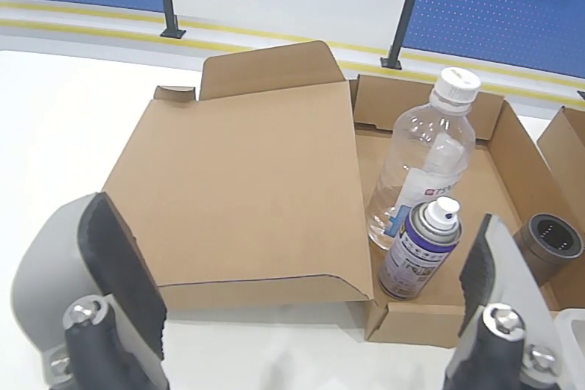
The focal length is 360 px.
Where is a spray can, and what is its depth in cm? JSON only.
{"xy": [423, 250], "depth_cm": 27.5}
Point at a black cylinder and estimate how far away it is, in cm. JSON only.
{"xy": [550, 238], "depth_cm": 32.6}
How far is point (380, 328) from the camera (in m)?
0.281
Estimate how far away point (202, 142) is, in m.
0.418
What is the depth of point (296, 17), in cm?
223.3
